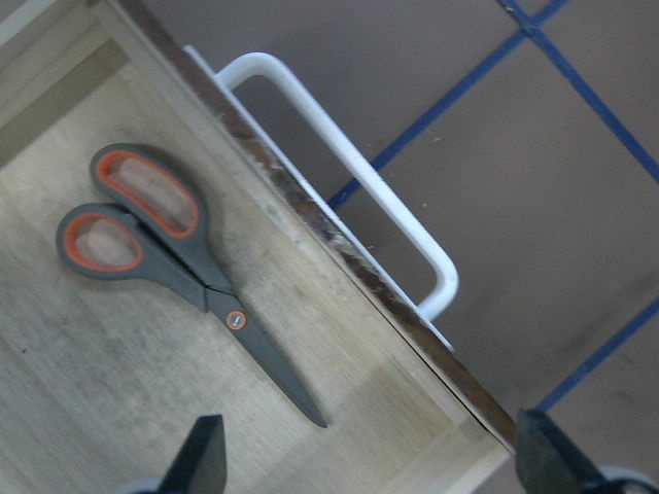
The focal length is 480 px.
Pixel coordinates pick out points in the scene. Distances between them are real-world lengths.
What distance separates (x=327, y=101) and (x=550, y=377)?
0.956ft

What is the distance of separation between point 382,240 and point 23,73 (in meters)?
0.262

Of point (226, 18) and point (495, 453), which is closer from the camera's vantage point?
point (495, 453)

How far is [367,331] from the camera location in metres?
0.279

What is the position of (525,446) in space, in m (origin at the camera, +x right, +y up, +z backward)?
(0.056, -0.057, -0.138)

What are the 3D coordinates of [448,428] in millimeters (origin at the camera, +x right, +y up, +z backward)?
(67, -102, -271)

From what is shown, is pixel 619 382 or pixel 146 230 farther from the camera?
pixel 619 382

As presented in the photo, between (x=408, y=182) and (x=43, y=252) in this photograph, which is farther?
(x=408, y=182)

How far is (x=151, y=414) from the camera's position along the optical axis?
0.271 meters

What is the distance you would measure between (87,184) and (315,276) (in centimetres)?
13.9

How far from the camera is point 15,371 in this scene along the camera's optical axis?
0.266m

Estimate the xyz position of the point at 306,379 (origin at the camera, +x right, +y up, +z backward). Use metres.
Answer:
(-0.014, -0.076, -0.278)

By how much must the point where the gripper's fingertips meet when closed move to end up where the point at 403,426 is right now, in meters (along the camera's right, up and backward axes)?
(0.030, -0.046, -0.120)

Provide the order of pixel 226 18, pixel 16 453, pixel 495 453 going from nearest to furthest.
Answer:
pixel 495 453, pixel 16 453, pixel 226 18

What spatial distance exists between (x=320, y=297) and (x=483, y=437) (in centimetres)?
11.3

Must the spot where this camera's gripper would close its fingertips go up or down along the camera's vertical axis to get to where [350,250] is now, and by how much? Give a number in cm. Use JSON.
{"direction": "up", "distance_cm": 5.7}

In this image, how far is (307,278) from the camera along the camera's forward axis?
0.912ft

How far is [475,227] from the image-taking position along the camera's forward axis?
0.389m

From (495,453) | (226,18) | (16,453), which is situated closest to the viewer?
(495,453)

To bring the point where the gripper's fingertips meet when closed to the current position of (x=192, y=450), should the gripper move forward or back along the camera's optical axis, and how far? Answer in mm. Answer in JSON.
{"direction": "back", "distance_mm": 38}

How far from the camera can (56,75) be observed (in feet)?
0.846

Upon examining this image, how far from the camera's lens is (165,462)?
0.893ft

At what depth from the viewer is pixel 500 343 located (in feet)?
1.296

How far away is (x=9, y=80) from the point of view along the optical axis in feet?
0.801

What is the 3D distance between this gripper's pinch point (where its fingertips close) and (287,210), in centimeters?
11.4

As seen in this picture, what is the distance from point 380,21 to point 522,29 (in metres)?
0.113

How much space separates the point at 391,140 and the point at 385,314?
0.201 metres
